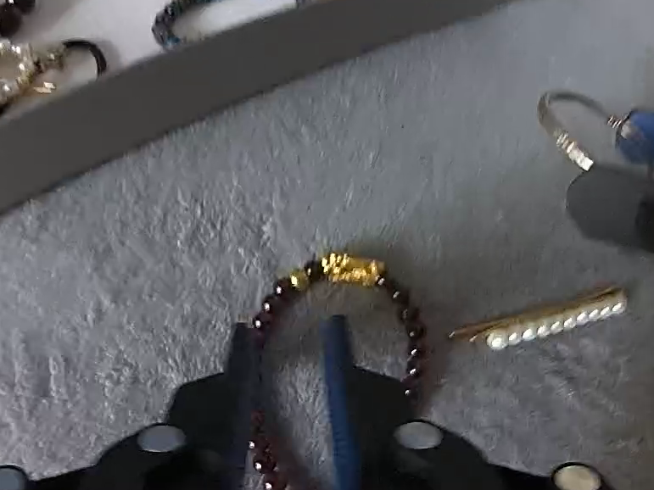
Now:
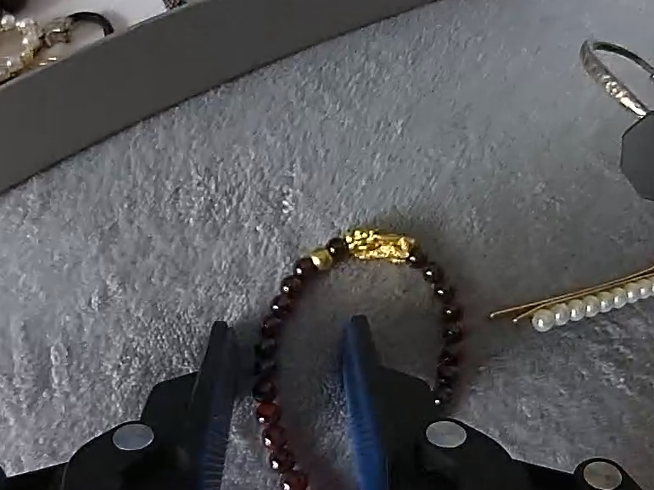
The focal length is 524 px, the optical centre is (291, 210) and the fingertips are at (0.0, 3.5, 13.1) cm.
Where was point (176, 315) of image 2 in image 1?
[163, 328]
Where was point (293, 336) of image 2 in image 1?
[274, 349]
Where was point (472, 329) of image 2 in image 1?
[434, 346]
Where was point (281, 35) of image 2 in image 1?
[263, 72]
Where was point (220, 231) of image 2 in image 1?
[204, 252]
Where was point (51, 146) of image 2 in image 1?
[49, 171]
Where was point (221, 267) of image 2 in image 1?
[206, 284]
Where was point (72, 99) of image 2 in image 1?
[71, 129]
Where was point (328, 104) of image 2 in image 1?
[305, 137]
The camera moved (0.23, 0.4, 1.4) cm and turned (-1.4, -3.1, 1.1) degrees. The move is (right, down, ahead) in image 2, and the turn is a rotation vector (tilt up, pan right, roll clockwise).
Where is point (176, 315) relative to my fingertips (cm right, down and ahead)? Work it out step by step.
Same point in image 1: (163, 328)
Lens distortion: small
Corrected for the turn = (163, 328) rotated by (1.4, 3.1, -1.1) degrees = (195, 315)
Parallax in x = 195 − 176 = 19 px
Pixels from centre = 195 − 291 = -96 px
Depth = (focal length × move right − pixels from centre × move ahead) ÷ parallax = (524 × 0.23 − (-96) × 1.4) ÷ 19 = (120.52 − (-134.4)) ÷ 19 = 254.92 ÷ 19 = 13.4 cm
Right of the camera ≈ -3.1 cm
Down from the camera ≈ 2.8 cm
From the fingertips = (right, down, depth) − fingertips = (-3.1, 2.8, 13.4) − (0.0, 3.5, 13.1) = (-3.1, -0.7, 0.3) cm
Would closing now pinch that exact spot? maybe
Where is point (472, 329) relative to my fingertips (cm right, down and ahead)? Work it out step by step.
Same point in image 1: (434, 346)
Lens distortion: too large to triangulate
Depth ≈ 12.5 cm
Right of the camera ≈ 4.6 cm
Down from the camera ≈ 3.0 cm
From the fingertips = (right, down, depth) − fingertips = (4.6, 3.0, 12.5) − (0.0, 3.5, 13.1) = (4.6, -0.5, -0.6) cm
Would closing now pinch that exact spot? maybe
